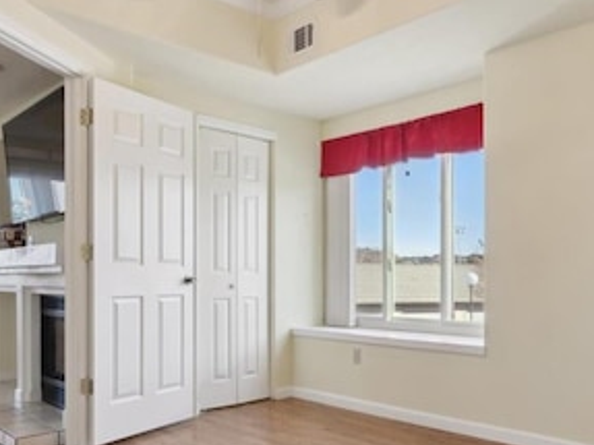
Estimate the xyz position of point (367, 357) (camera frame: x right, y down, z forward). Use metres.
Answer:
(0.52, 0.98, 4.16)

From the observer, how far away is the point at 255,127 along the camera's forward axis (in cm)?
474

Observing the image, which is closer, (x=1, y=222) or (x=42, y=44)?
(x=42, y=44)

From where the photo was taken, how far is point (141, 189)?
12.7 feet

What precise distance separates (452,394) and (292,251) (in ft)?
6.07

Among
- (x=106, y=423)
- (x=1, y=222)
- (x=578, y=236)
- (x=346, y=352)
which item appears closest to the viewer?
(x=578, y=236)

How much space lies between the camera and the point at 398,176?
4.60 meters

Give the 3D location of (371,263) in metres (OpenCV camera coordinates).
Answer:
(0.63, 0.35, 4.74)

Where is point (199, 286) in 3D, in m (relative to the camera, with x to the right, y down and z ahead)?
(-0.66, 0.48, 4.38)

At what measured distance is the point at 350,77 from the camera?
3.98 metres

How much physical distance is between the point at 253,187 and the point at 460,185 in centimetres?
161

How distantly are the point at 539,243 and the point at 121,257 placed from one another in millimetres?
2451

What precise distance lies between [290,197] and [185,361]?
1577 millimetres

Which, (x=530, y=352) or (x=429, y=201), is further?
(x=429, y=201)

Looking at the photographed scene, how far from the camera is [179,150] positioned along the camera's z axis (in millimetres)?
4135

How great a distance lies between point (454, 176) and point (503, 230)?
3.01 feet

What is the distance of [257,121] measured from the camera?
477 cm

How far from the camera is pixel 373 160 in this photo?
4.57 m

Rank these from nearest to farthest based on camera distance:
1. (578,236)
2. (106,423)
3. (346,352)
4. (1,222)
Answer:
1. (578,236)
2. (106,423)
3. (346,352)
4. (1,222)

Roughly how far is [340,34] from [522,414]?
245 cm

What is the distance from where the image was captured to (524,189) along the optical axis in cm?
325

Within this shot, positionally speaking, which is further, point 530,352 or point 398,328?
point 398,328

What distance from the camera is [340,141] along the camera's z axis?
16.0 ft
